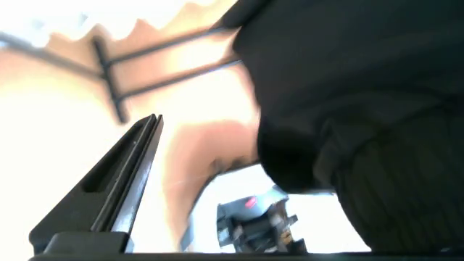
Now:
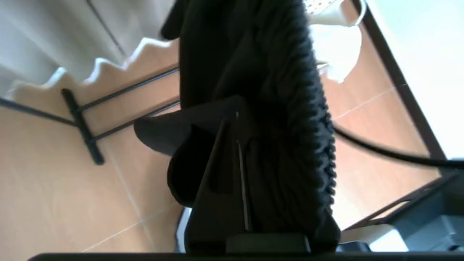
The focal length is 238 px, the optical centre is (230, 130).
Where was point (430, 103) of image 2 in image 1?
out of view
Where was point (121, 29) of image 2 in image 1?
out of view
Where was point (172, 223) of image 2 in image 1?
[190, 197]
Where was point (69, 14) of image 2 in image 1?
out of view
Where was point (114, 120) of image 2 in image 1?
[142, 79]
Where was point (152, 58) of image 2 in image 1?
[191, 14]
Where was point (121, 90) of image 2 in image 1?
[153, 46]
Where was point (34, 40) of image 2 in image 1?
out of view
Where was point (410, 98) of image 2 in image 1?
out of view
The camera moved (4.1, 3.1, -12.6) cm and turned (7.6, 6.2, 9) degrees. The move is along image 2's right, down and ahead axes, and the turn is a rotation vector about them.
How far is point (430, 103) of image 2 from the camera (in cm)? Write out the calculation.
In image 1: out of view, so can't triangulate
Estimated depth ≈ 134.0 cm
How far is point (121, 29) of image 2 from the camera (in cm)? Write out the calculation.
In image 1: out of view, so can't triangulate
Estimated depth ≈ 97.4 cm
